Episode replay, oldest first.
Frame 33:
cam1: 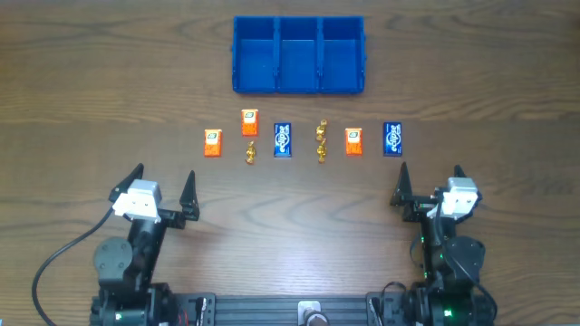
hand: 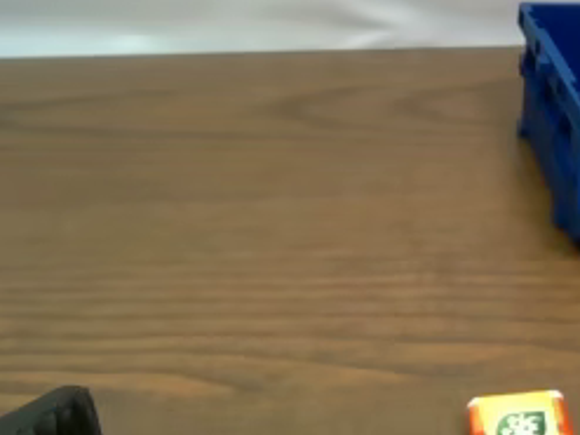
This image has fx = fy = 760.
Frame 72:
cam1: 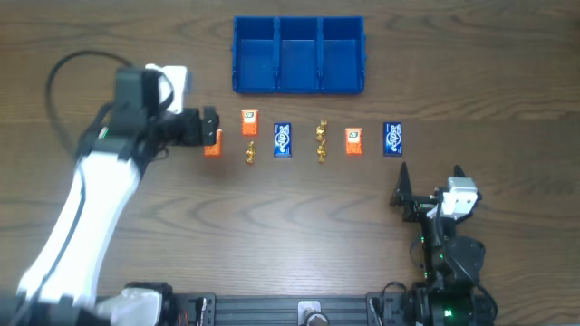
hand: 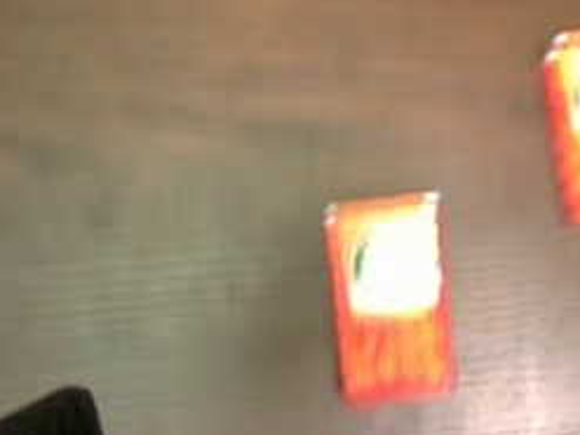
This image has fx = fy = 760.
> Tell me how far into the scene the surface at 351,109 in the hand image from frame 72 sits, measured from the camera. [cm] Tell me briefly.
Maybe 26.6 centimetres.
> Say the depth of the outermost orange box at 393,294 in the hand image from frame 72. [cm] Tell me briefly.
25.3 centimetres.
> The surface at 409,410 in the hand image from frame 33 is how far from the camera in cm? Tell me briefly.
About 31.7 centimetres.
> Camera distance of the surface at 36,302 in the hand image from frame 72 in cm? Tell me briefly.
Maybe 26.7 centimetres.
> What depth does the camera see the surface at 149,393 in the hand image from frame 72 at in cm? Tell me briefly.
Approximately 26.4 centimetres.
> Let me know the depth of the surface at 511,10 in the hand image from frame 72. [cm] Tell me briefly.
Close to 26.5 centimetres.
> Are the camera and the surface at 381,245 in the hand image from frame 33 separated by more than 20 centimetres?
yes
